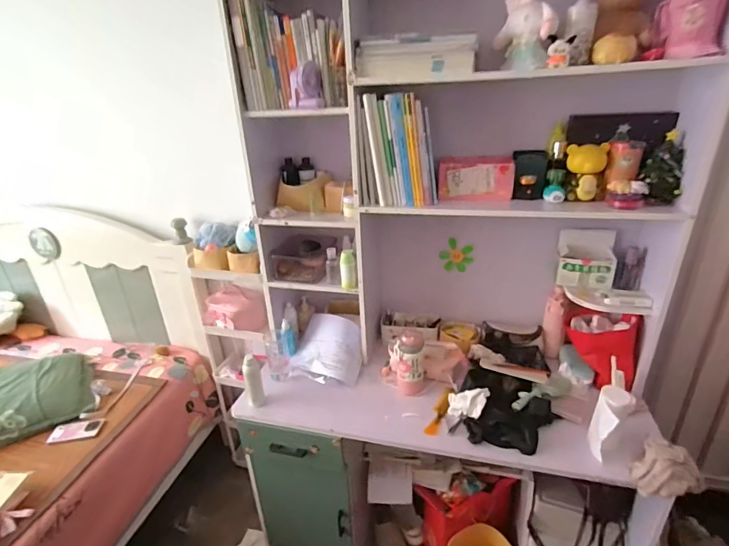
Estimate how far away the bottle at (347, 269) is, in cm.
124.7
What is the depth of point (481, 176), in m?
1.11
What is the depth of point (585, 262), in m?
1.15
